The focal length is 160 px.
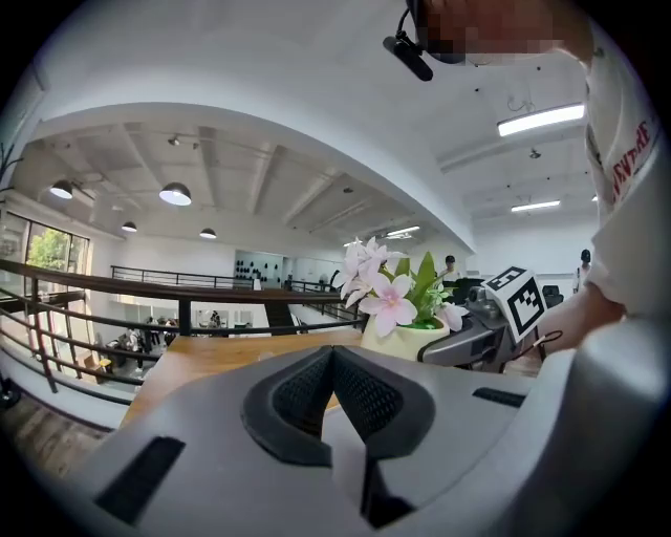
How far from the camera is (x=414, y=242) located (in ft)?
18.498

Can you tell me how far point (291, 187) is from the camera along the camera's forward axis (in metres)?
4.317

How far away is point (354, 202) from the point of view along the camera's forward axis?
4.780 m

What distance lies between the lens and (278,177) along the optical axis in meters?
3.833

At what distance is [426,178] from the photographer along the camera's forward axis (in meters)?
2.133

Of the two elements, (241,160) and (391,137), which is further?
(241,160)

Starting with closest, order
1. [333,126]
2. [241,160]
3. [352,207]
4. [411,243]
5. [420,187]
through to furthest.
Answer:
[333,126]
[420,187]
[241,160]
[352,207]
[411,243]

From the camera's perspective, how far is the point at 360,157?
130.5 cm

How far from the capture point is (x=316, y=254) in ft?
23.945

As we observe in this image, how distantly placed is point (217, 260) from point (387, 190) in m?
6.444

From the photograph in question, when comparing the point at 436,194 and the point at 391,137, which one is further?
the point at 436,194

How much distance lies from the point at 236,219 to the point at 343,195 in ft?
14.227

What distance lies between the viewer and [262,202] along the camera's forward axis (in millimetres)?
5275

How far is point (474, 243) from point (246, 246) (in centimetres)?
819.3

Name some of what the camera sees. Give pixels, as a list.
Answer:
- flower [398,303]

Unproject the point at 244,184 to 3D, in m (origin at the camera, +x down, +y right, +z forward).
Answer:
(-2.531, -2.610, 4.026)

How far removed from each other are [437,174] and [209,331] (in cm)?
390.6

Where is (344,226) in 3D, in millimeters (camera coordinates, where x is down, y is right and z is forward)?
(-1820, 491, 6527)
